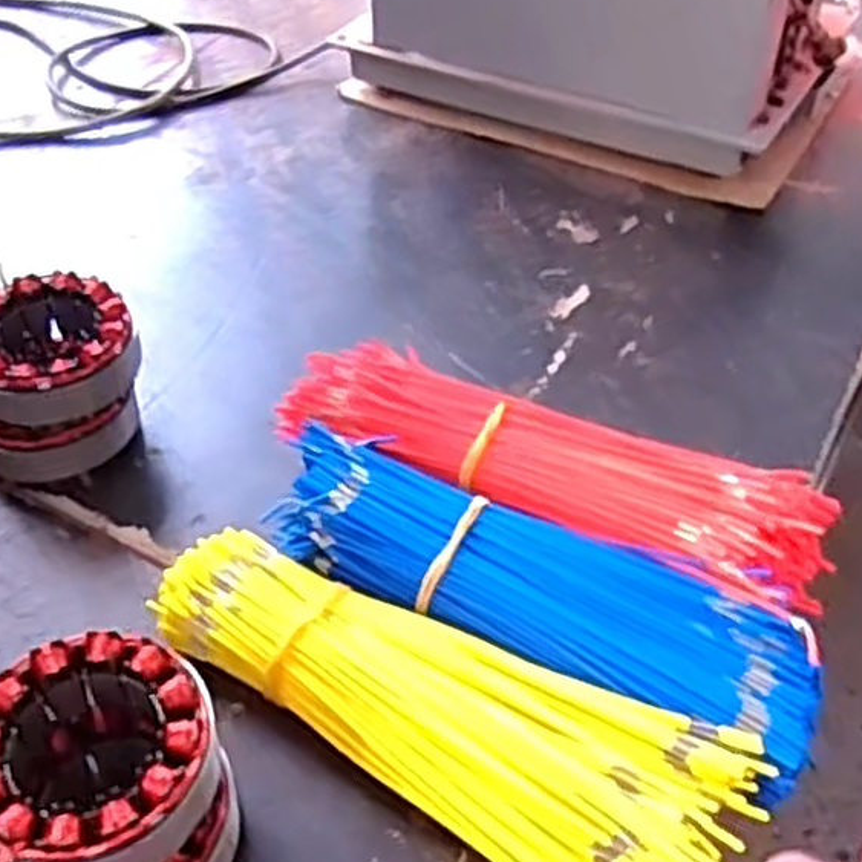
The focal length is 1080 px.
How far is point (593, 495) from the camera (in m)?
0.511
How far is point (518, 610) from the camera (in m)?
0.453
